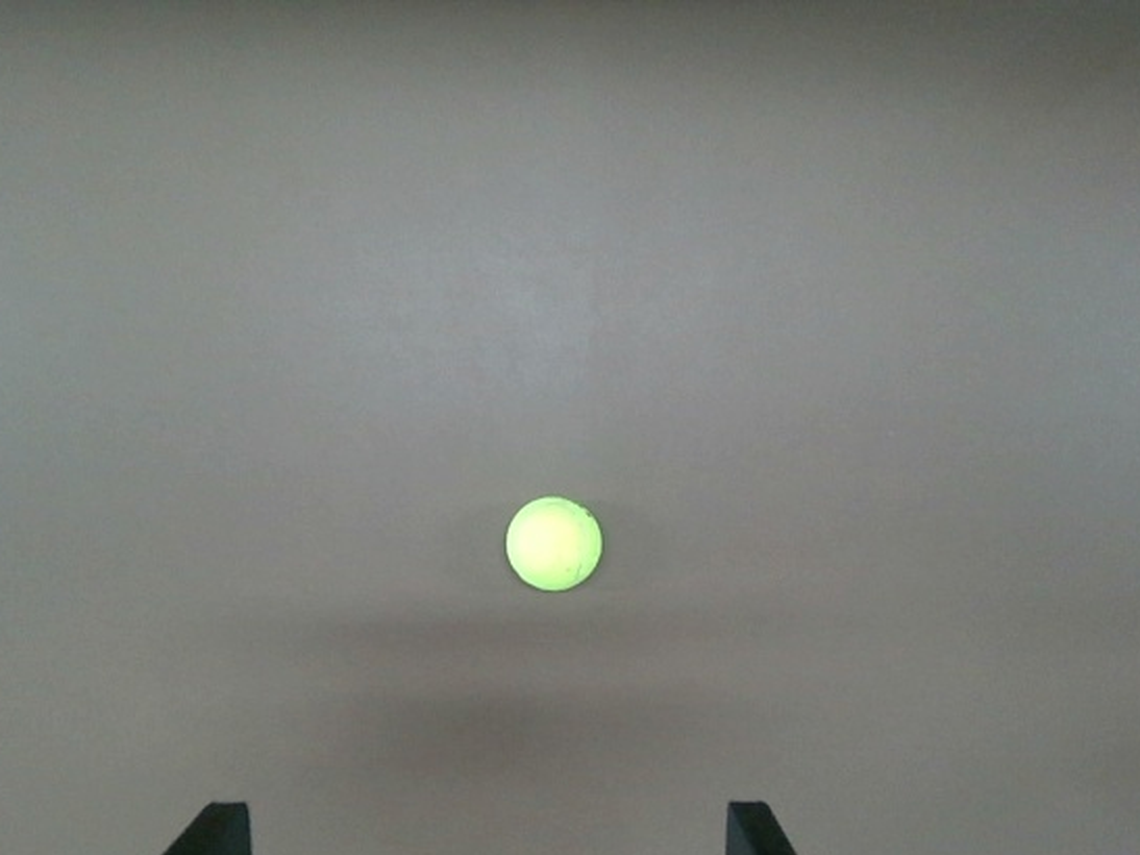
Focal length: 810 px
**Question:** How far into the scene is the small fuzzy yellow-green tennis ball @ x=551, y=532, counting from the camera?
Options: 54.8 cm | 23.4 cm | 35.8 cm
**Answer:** 54.8 cm

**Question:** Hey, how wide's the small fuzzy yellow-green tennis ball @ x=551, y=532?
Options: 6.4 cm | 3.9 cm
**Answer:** 6.4 cm

